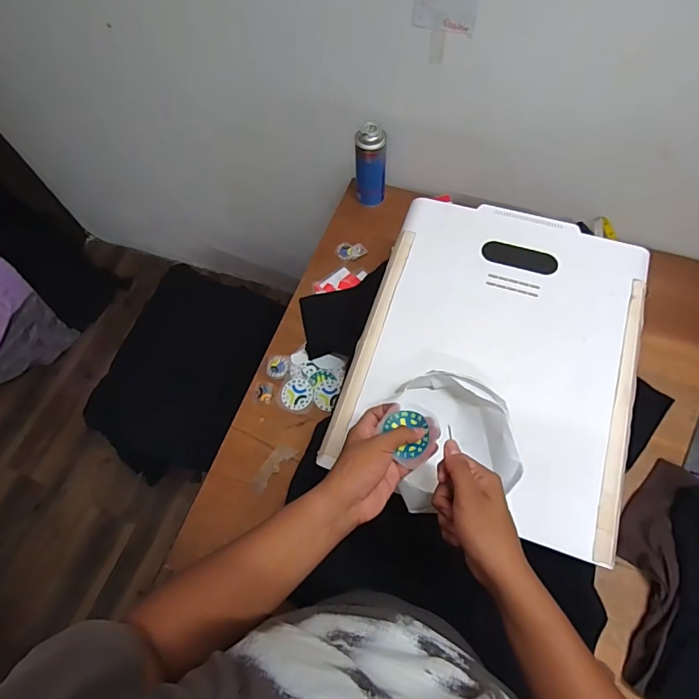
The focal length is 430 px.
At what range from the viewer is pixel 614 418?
60.9 centimetres

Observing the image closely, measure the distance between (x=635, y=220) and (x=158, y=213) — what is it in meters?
1.728

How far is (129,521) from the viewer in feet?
4.825

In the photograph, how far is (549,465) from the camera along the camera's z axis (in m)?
0.612

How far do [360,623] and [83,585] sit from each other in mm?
1425

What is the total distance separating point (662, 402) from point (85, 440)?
1771 millimetres

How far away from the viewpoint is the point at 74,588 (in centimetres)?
139.7

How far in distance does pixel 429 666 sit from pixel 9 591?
1.579 m

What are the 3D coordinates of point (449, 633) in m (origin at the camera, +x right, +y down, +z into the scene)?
(0.101, 0.287, 0.438)

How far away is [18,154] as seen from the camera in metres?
1.667

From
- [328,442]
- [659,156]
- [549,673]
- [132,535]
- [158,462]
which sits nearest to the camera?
[549,673]

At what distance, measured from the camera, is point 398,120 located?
96.3 centimetres

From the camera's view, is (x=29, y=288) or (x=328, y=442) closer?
(x=328, y=442)

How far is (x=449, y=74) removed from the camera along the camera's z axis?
79.9 centimetres

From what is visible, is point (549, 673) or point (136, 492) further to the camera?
point (136, 492)

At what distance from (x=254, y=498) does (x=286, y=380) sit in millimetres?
219

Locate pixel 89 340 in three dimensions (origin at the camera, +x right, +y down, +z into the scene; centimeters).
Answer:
(-107.6, -3.9, 179.9)

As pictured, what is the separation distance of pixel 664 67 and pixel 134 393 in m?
1.257

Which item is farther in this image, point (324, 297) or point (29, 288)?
point (29, 288)

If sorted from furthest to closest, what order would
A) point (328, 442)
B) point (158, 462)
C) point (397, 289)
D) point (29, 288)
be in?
point (29, 288), point (158, 462), point (397, 289), point (328, 442)

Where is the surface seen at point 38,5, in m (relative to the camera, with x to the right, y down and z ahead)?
(-0.867, -0.957, 1.209)

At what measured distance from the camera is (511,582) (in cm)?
40.5

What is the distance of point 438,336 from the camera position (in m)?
0.682
